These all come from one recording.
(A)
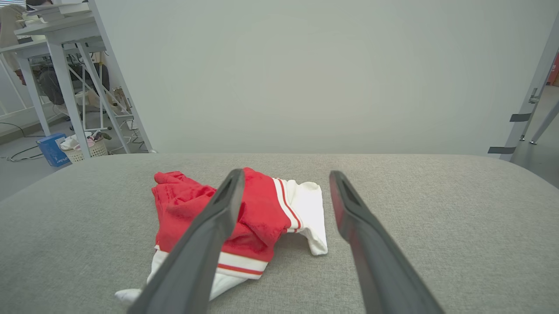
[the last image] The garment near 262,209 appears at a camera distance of 21.4 centimetres.
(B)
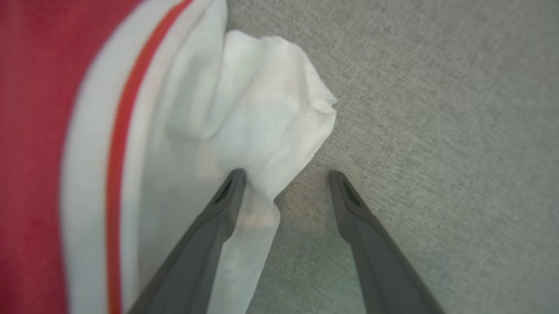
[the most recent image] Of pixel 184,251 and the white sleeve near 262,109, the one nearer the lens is pixel 184,251.
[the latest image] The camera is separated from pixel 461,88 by 9.5 centimetres.
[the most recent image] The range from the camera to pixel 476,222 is 10.0 centimetres.
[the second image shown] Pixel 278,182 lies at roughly 9.3 centimetres from the camera.
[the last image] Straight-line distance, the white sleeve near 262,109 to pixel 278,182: 3.2 centimetres.
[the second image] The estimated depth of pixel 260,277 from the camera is 10.2 centimetres.
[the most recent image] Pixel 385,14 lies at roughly 9.3 centimetres from the camera.
